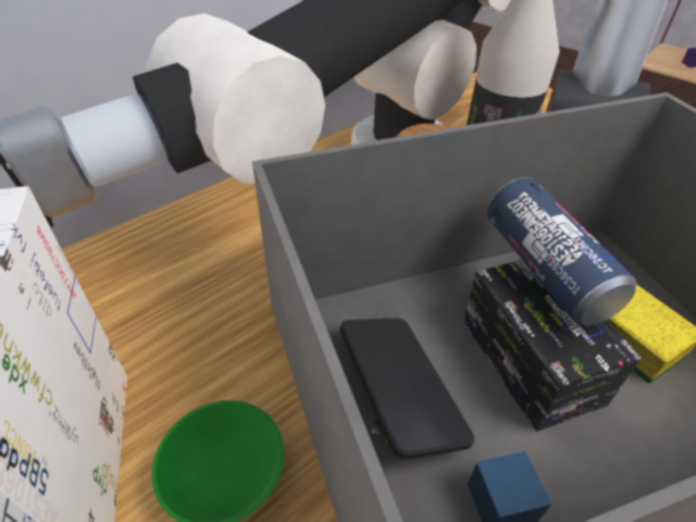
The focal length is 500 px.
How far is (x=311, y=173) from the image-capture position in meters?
0.395

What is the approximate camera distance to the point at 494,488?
0.332 meters

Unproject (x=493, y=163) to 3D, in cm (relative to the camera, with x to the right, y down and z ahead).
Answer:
(13.3, -8.9, 45.4)

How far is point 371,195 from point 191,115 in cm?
15.8

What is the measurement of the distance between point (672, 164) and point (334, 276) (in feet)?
1.129

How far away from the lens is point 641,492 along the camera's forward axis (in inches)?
14.50

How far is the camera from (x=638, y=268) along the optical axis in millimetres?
541

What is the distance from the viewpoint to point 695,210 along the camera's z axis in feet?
1.533

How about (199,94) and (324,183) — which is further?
(324,183)

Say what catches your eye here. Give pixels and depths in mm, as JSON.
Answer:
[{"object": "cube", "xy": [508, 489], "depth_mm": 331}, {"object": "phone", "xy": [405, 389], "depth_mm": 397}, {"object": "bowl", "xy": [218, 462], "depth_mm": 377}, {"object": "box", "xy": [544, 347], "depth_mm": 376}]

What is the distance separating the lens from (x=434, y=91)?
0.577 m

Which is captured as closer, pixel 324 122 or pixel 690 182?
pixel 690 182

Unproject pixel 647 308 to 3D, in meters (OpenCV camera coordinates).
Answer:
(0.273, 0.043, 0.452)

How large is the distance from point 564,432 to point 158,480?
1.027ft

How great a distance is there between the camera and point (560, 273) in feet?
1.236

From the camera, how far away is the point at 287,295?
0.344 m

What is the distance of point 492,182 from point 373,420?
0.243 meters

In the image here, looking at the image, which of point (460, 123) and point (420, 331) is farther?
point (460, 123)
